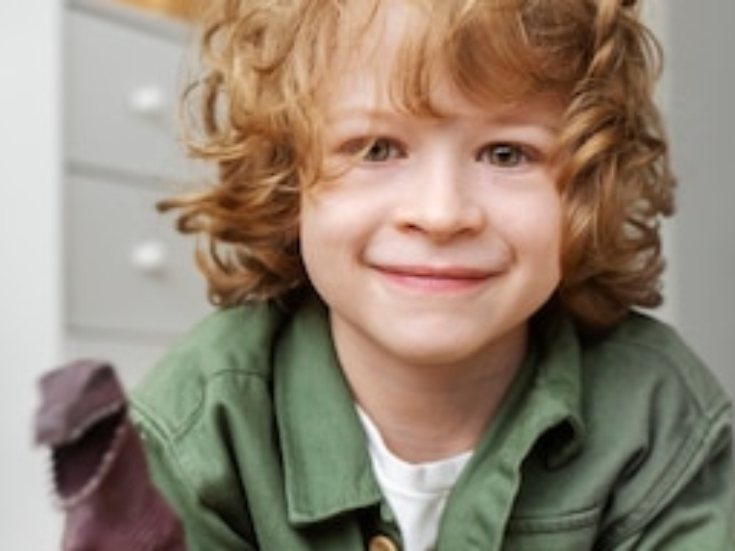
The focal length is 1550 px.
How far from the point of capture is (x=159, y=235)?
1.62 metres

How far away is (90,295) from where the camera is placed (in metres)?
1.53

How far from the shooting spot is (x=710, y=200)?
310cm

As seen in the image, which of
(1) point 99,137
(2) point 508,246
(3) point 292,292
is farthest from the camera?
(1) point 99,137

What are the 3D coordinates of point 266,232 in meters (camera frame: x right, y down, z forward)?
(-0.04, -0.02, 0.69)

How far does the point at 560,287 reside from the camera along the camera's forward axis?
27.4 inches

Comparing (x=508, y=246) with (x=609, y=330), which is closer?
(x=508, y=246)

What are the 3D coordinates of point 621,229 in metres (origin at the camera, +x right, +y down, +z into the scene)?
(0.11, -0.02, 0.68)

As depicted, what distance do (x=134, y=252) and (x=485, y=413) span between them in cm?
94

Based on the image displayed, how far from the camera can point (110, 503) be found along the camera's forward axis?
42 cm

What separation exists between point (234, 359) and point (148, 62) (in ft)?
3.31

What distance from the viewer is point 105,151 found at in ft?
5.15

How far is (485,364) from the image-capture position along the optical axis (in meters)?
0.69

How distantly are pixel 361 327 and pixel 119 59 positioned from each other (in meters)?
1.03

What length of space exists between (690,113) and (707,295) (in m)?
0.37

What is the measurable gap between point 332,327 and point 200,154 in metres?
0.10

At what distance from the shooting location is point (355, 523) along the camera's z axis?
2.11 ft

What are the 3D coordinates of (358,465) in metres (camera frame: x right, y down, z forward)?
(0.00, 0.08, 0.64)

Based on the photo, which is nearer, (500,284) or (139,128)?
(500,284)

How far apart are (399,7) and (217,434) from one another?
19cm

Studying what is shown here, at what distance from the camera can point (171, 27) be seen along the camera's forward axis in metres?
1.66

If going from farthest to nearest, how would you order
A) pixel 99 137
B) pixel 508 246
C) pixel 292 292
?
1. pixel 99 137
2. pixel 292 292
3. pixel 508 246

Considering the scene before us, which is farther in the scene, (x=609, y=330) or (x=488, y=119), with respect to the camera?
(x=609, y=330)
